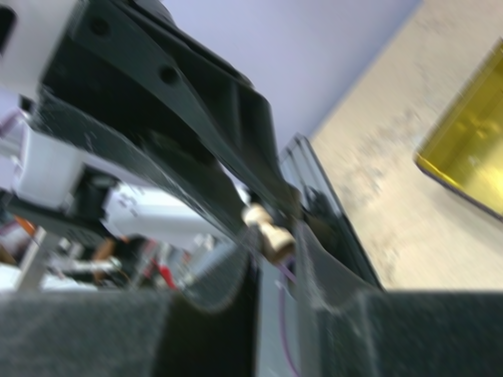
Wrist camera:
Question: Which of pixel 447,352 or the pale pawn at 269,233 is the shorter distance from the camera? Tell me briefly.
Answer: I'd say pixel 447,352.

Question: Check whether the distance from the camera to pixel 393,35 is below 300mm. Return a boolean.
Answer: false

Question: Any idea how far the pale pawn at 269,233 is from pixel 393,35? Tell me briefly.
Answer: roughly 619mm

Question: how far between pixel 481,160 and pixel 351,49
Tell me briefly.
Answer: I get 364mm.

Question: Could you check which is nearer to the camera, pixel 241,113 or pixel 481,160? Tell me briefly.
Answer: The closer one is pixel 241,113.

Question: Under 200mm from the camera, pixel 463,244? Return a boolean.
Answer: false

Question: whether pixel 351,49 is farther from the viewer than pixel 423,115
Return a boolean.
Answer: true

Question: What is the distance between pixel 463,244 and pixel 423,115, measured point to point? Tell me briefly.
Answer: Roughly 202mm in a straight line.

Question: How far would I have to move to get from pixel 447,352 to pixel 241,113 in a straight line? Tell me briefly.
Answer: That's roughly 178mm.

